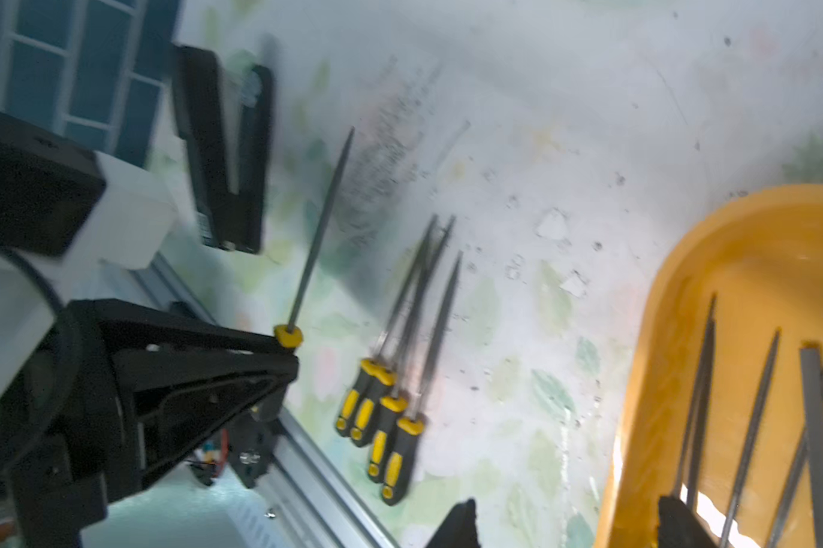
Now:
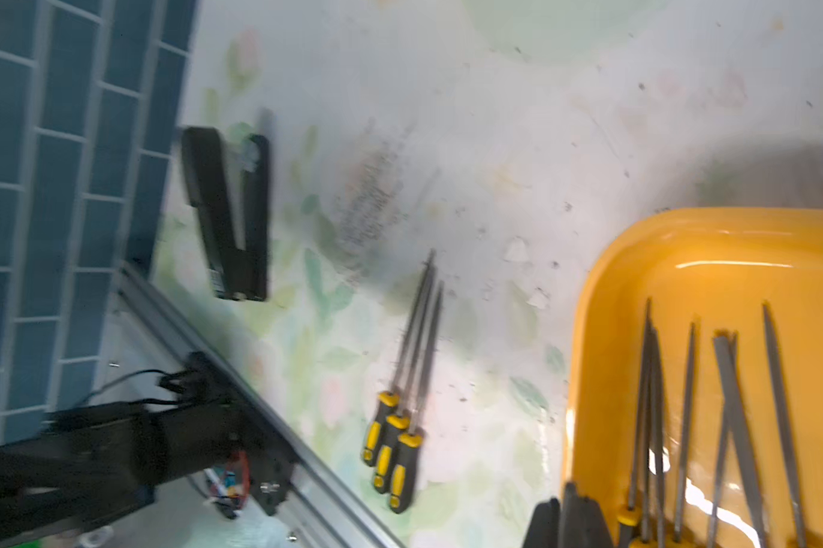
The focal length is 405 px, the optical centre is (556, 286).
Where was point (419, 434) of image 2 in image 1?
[420, 421]
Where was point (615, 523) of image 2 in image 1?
[646, 547]
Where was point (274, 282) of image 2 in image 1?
[269, 234]
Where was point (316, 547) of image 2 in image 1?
[296, 528]
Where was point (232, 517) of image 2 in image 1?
[208, 484]
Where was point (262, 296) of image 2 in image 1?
[255, 248]
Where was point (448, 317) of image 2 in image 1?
[464, 294]
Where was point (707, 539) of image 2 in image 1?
out of view
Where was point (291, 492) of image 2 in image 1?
[273, 465]
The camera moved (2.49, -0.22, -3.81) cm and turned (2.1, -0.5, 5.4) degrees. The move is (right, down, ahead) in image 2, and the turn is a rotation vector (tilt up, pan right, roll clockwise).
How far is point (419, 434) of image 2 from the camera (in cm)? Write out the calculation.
Same point in image 1: (420, 421)
Lens distortion: small, but non-square pixels can throw off triangulation
Estimated depth ≈ 32.3 cm
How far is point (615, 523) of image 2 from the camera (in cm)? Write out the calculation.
Same point in image 1: (646, 547)
Lens distortion: small, but non-square pixels can throw off triangulation
Estimated depth ≈ 23.9 cm
